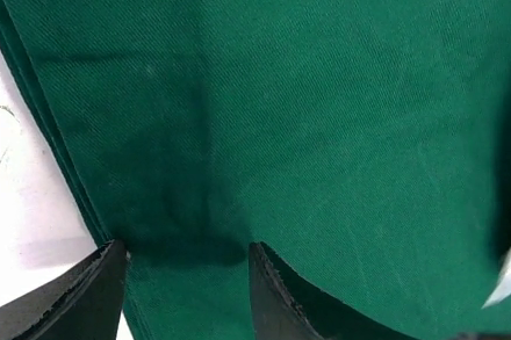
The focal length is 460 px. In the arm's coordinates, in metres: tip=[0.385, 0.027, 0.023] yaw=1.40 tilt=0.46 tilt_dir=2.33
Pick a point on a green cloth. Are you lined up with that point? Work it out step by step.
Green cloth: pixel (310, 85)
Where the gripper would land: (182, 238)
Offset right in the picture ≈ 0.041 m
Offset up in the picture ≈ 0.050 m
Picture right, in the arm's axes = (cos(yaw), sin(yaw)) = (cos(1.40), sin(1.40)) = (0.170, 0.985)
Picture up, in the arm's axes = (-sin(yaw), cos(yaw)) = (-0.985, 0.170)
Move = offset right × picture right + offset up × picture up = 0.041 × (0.170, 0.985) + 0.050 × (-0.985, 0.170) = (-0.042, 0.049) m
Goal = tip + move = (0.385, 0.027) + (-0.042, 0.049) = (0.343, 0.076) m
Length of the move = √((-0.042)² + 0.049²) = 0.065 m
Lined up (within 0.02 m)? 0.065 ≥ 0.02, so no
